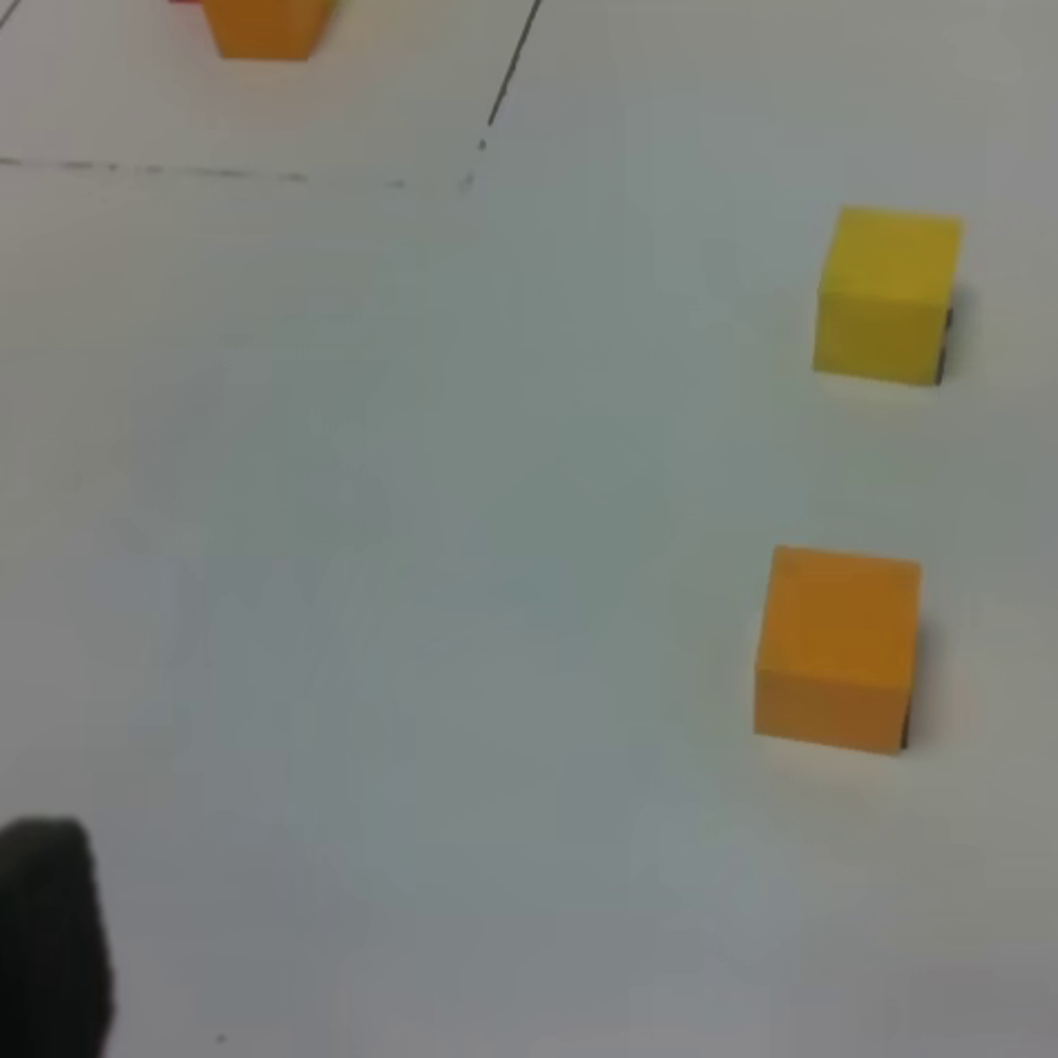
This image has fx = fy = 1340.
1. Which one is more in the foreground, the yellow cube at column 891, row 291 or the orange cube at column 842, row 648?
the orange cube
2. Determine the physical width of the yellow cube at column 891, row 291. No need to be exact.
4 cm
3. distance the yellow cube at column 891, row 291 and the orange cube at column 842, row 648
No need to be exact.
13 cm
